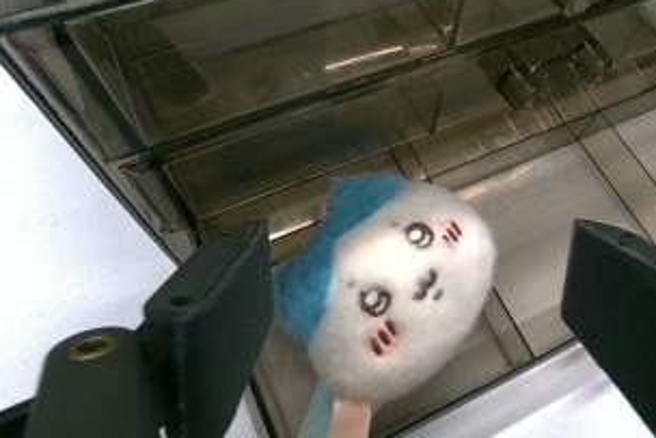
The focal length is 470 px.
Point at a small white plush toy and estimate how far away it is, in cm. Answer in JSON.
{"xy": [393, 281], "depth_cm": 11.7}
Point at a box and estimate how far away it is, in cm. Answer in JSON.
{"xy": [618, 152], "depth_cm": 18.5}
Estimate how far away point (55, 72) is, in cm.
7.2
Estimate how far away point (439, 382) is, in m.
0.148
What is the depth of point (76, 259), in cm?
15.8
